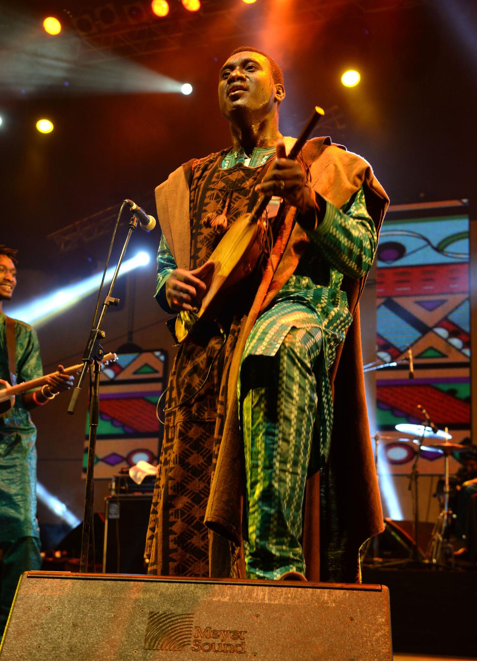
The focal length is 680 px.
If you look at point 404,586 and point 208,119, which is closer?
point 404,586

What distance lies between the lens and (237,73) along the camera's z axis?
2.46 meters

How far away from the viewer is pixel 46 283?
38.7 ft

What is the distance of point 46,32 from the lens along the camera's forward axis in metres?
7.59

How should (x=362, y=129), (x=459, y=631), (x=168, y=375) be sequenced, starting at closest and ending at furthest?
1. (x=459, y=631)
2. (x=362, y=129)
3. (x=168, y=375)

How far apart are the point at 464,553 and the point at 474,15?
19.2 ft

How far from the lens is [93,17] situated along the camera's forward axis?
7.42 m

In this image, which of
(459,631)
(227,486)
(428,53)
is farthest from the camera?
(428,53)

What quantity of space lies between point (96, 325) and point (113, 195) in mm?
6887

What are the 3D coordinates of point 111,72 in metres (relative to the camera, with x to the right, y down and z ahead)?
(-1.50, -3.05, 8.09)

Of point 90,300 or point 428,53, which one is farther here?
point 90,300

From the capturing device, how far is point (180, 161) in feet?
29.8

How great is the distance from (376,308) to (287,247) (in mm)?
7680

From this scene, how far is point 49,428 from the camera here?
11.5 m

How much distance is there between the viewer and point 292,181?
1.84 meters

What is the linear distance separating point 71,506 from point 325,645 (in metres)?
10.3

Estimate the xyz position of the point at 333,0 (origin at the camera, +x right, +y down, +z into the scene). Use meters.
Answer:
(0.95, -3.29, 6.83)

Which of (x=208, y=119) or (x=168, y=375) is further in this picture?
(x=168, y=375)

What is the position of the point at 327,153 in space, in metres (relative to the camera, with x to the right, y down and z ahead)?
(0.29, -0.59, 2.27)

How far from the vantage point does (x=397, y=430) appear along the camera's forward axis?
8.73 m

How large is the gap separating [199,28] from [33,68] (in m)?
2.16

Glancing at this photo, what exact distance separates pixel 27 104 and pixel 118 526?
538 centimetres

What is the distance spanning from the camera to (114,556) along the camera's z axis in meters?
6.11
